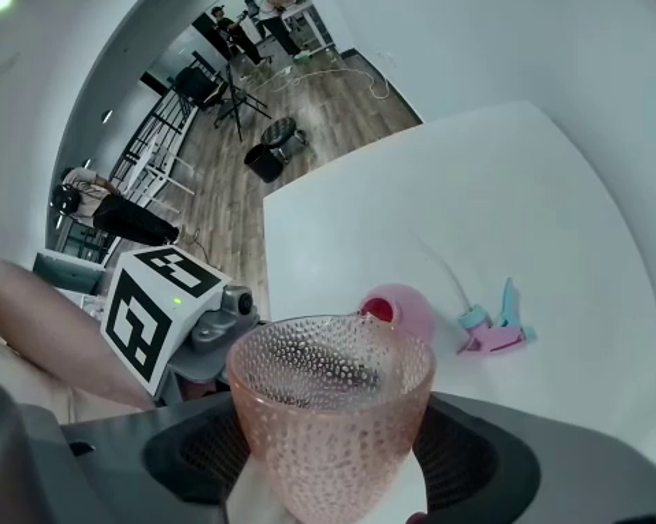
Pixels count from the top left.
Kindly provide the distance between the spot at (x=244, y=174) and the spot at (x=308, y=140).
A: 0.25 meters
B: 0.44 meters
C: 0.15 meters
D: 0.75 meters
D
The spot at (x=288, y=179) closer than 0.8 meters to the lens?
A: Yes
B: No
B
Looking at this photo, what's the depth of the spot at (x=170, y=173)?
A: 3.32 meters
B: 4.67 meters
A
Which sits in front relative to the camera, the spot at (x=308, y=140) or the spot at (x=453, y=155)?
A: the spot at (x=453, y=155)
B: the spot at (x=308, y=140)
A
